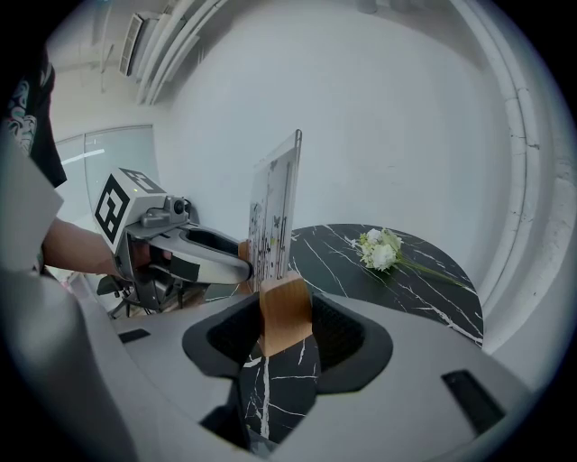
Camera distance of pixel column 178, row 175? (Unit: m) Round it.
Answer:
1.56 meters
Can you tell me which is farther away, pixel column 326, row 263 or pixel column 220, row 266?
Answer:
pixel column 326, row 263
What is the direct line distance between pixel column 219, row 195 and pixel column 178, row 175? (Unit: m) Round it.
Answer:
1.06 meters
What is the depth value of pixel column 207, row 160? (Unit: m) Round it.
Answer:
1.14 meters
Depth estimate for pixel column 219, row 195, please. (Unit: m) Round it.
Answer:
1.20 meters
Estimate the distance that separates pixel column 326, row 263 and pixel column 363, row 232. (Unit: m) Round it.
Answer:
0.29 meters
Find the distance between pixel column 295, row 123 and pixel column 220, row 266. (Unit: m) Round it.
Answer:
0.82 meters
